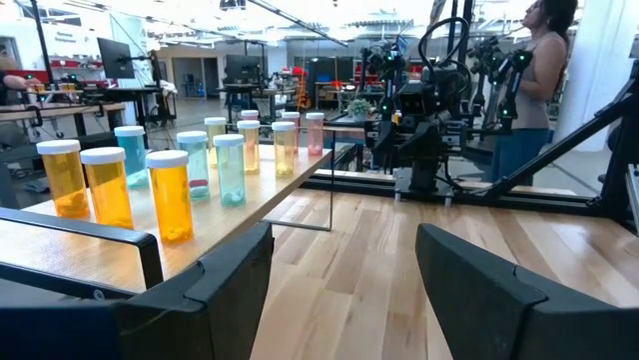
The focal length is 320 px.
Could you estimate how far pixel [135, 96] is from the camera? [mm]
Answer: Depth: 3806 mm.
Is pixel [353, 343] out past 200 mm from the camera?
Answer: yes
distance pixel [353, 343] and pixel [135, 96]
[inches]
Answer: My estimate is 169.5 in.
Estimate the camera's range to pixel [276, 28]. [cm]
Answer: I'd estimate 452.1 cm.
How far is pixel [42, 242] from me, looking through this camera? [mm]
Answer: Approximately 220 mm.
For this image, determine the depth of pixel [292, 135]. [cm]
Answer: Its depth is about 37.4 cm.
